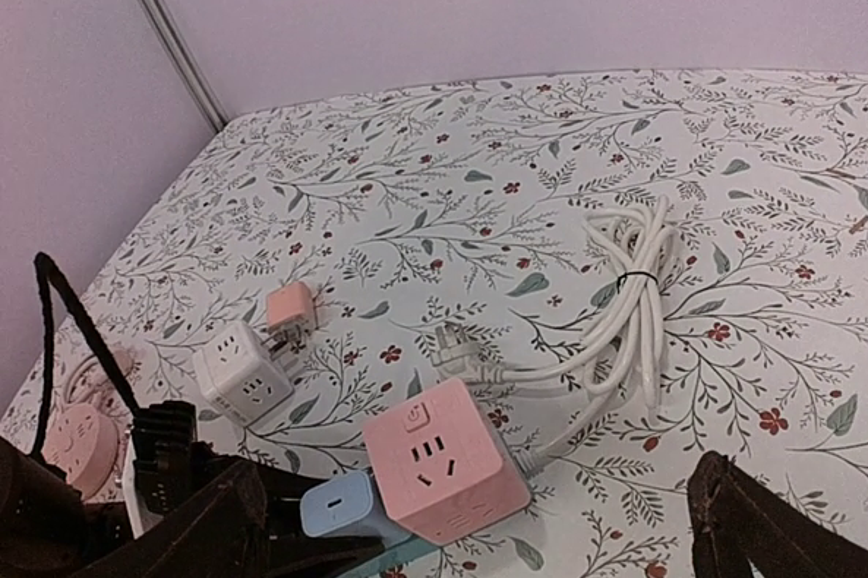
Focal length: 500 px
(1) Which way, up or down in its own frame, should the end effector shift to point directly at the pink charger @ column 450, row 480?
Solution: down
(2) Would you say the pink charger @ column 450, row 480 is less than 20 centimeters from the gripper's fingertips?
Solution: yes
